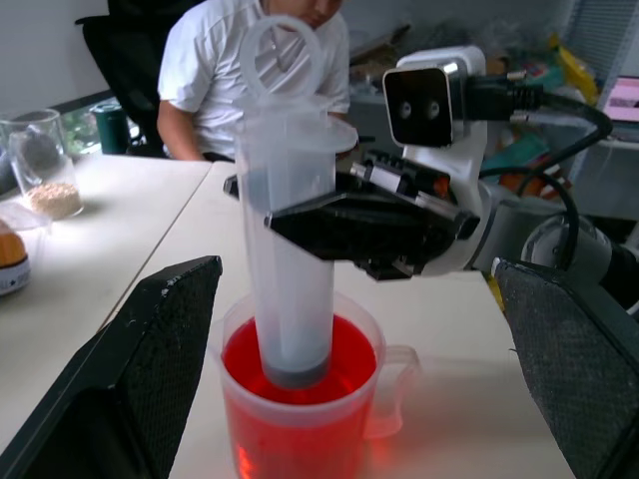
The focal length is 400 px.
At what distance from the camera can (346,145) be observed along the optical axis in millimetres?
158

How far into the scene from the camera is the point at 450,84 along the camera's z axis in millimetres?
180

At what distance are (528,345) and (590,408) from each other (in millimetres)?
21

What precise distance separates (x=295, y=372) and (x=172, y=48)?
95.0cm

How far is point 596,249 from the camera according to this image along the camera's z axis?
25.6 cm

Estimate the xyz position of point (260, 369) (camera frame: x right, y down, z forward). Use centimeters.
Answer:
(-3.4, 7.2, 21.9)

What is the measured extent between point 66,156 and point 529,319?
0.52 meters

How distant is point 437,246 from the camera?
0.18m

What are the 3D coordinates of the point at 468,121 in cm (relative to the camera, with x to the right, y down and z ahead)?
(7.2, -5.9, 19.1)

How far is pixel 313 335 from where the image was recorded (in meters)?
0.20

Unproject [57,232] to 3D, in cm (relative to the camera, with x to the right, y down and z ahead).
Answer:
(-30.5, -1.0, 44.9)

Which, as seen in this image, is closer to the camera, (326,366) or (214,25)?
(326,366)

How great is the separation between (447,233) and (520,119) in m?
0.06

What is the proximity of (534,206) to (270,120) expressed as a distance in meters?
0.19

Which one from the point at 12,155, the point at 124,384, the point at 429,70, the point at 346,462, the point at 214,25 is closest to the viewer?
the point at 124,384

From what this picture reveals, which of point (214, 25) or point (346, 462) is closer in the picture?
point (346, 462)

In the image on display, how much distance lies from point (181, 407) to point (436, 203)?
14.2 centimetres

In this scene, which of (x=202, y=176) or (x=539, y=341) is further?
(x=202, y=176)

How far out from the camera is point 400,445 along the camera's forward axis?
267mm

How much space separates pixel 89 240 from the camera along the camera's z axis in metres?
0.44

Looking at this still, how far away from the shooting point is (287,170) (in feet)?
0.49

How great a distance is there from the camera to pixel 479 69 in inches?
7.35

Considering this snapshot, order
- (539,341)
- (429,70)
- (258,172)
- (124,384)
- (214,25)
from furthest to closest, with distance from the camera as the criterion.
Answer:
(214,25) → (429,70) → (258,172) → (539,341) → (124,384)
